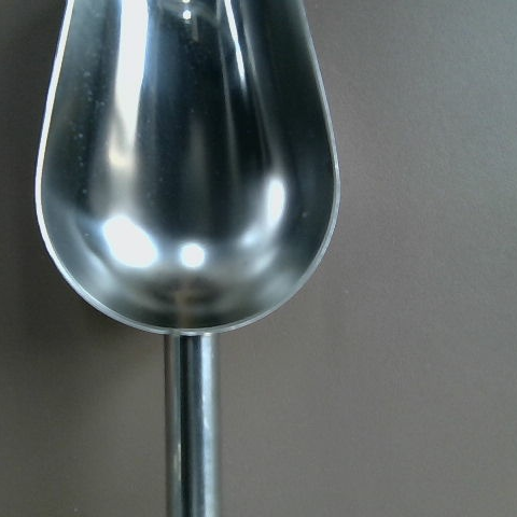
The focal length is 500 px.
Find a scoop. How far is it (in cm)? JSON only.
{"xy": [201, 247], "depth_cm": 17.7}
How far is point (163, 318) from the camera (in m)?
0.158
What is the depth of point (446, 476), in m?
0.214
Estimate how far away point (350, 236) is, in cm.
20.2
